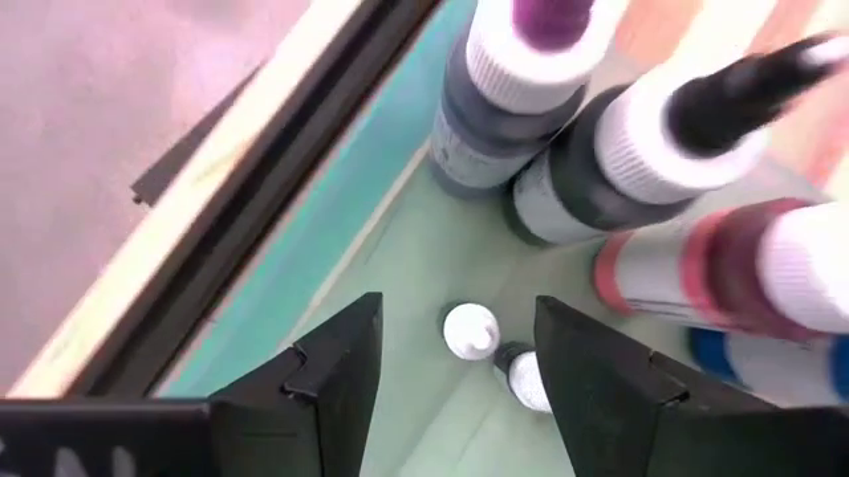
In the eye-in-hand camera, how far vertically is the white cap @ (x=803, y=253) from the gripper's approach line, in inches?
Up 0.9 inches.
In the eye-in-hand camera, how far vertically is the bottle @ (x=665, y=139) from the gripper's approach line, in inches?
Up 1.8 inches.
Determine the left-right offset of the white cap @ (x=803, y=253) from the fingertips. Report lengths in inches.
Right 2.7 inches.
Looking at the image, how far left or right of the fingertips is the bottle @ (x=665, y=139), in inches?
Right 1.4 inches.
